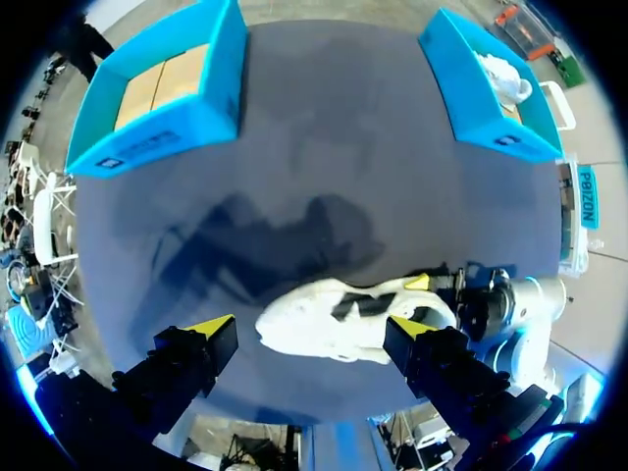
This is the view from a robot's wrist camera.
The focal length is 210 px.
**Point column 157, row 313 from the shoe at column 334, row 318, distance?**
Straight line: 14.3 in.

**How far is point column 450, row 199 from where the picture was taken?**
It's roughly 12.4 in from the lens.

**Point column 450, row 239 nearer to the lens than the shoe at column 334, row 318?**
no

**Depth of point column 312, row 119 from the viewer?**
11.7 in.

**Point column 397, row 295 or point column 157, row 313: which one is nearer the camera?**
Point column 397, row 295 sits closer.

